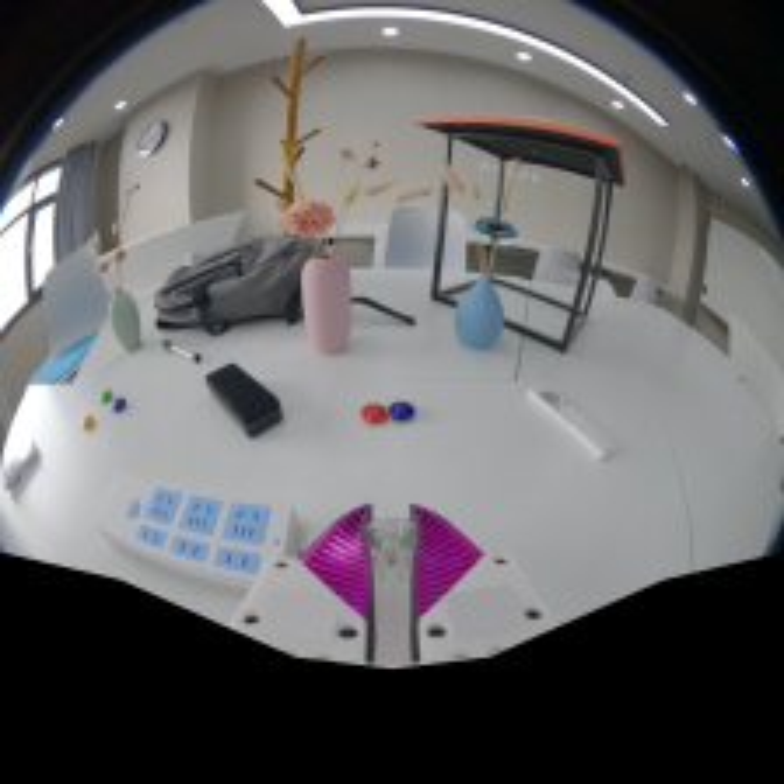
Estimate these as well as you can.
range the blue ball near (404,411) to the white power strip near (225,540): 24 cm.
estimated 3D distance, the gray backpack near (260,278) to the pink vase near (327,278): 21 cm.
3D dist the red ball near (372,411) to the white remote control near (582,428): 27 cm.
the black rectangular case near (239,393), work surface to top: 3 cm.
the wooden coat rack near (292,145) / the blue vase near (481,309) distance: 97 cm.
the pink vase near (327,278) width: 6 cm.
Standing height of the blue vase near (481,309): 11 cm.
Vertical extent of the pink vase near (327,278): 15 cm.
